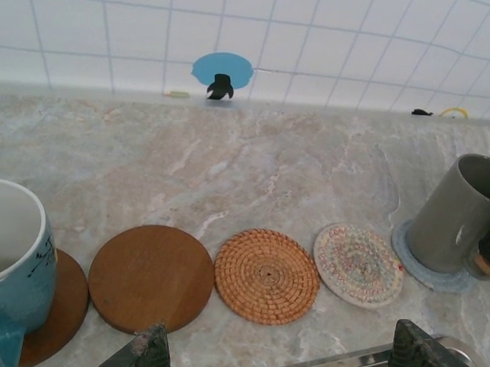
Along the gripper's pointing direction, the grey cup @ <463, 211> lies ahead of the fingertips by 25.7 centimeters.
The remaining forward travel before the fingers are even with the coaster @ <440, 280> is 27.5 centimeters.
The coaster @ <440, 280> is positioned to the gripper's right.
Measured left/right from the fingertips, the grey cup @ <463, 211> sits 18.2 centimeters right.
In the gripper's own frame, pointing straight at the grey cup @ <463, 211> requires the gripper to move down.
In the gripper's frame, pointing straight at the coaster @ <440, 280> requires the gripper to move down.
